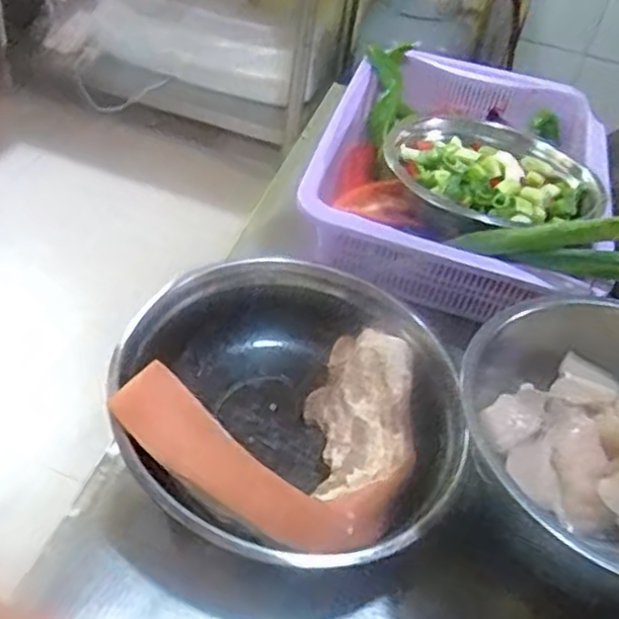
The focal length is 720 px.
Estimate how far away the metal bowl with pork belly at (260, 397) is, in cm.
54.8
